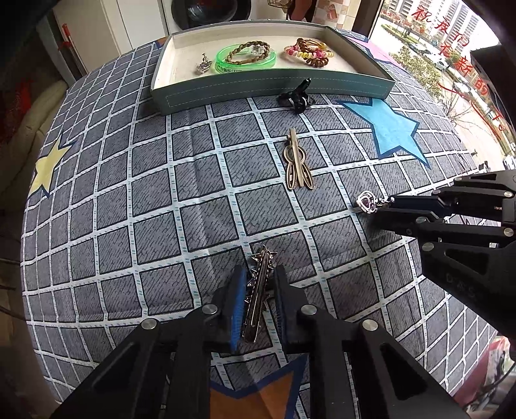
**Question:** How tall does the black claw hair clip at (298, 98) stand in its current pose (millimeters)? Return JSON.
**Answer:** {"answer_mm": 32}

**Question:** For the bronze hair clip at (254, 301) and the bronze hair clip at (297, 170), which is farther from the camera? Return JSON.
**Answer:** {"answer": "bronze hair clip at (297, 170)"}

